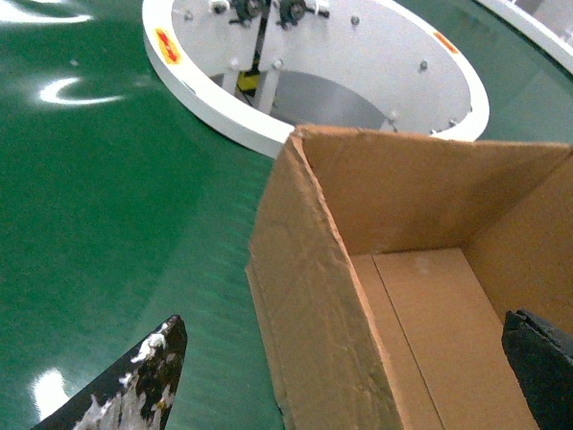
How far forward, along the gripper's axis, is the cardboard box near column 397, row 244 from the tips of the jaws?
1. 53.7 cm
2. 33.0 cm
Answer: 2. 33.0 cm
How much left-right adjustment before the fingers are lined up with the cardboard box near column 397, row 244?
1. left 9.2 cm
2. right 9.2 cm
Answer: 2. right 9.2 cm
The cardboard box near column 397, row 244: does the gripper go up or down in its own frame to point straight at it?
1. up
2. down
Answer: 2. down
